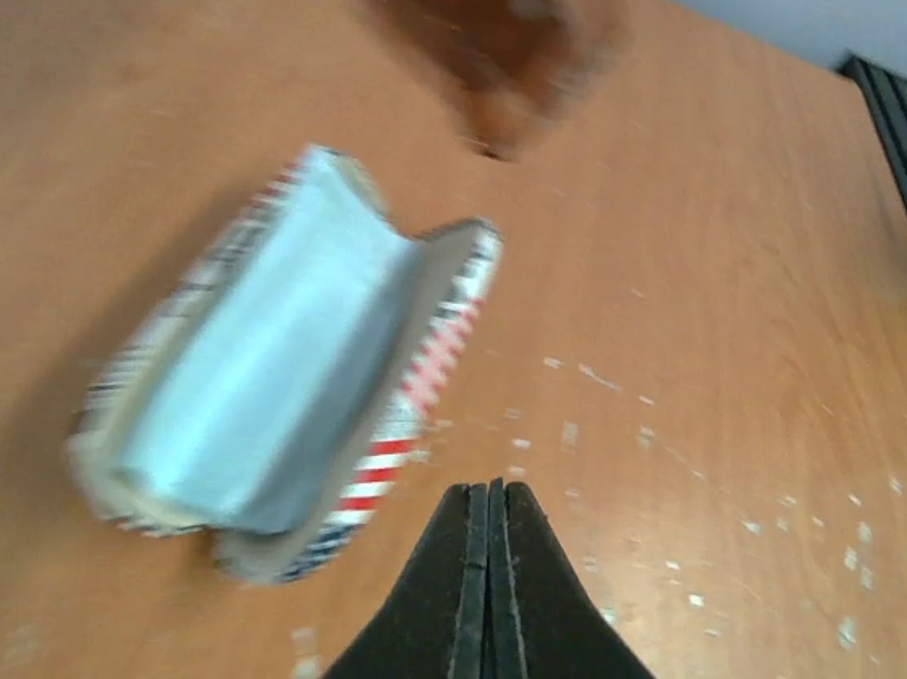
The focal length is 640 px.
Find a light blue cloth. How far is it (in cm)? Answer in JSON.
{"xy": [270, 366], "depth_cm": 22.7}
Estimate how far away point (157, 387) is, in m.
0.192
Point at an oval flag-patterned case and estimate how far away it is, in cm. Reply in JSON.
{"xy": [426, 348], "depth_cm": 21.4}
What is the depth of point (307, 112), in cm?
33.9
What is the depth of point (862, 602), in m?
0.272
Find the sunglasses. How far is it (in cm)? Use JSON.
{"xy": [476, 10], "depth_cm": 14.3}
